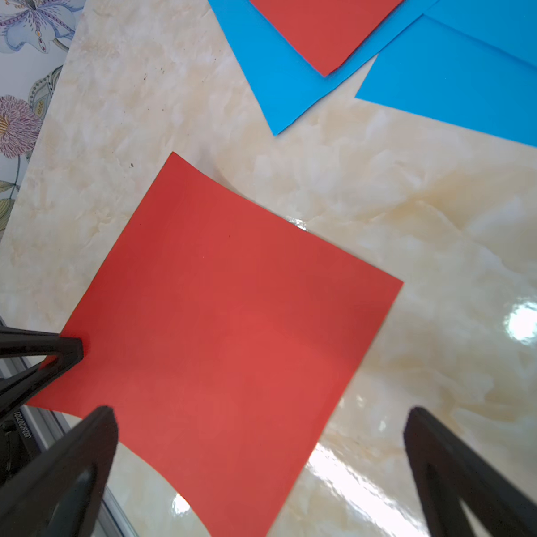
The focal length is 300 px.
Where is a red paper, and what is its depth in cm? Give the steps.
Pixel: (227, 319)
Endpoints: (147, 462), (284, 220)
Span in the image = √((284 - 147)² + (462 - 220)²) = 278 px
Real span ≈ 18.9 cm
Distance = focal length · real span / span in the image = 300 · 18.9 / 278 = 20.4 cm
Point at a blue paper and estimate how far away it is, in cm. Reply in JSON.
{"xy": [289, 86], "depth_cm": 22.8}
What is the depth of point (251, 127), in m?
0.241
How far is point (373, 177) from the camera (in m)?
0.180
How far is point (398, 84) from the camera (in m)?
0.183
